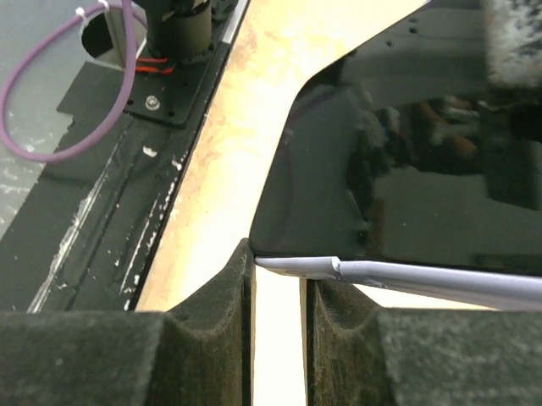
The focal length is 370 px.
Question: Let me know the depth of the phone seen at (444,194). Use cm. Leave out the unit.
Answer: 6.4

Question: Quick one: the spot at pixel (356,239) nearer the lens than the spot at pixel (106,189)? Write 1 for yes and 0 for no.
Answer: 1

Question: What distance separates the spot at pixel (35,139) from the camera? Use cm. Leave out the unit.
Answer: 33.3

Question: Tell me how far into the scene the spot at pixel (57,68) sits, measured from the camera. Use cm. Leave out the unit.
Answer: 36.9

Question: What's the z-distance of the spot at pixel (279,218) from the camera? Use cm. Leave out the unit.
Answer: 10.7

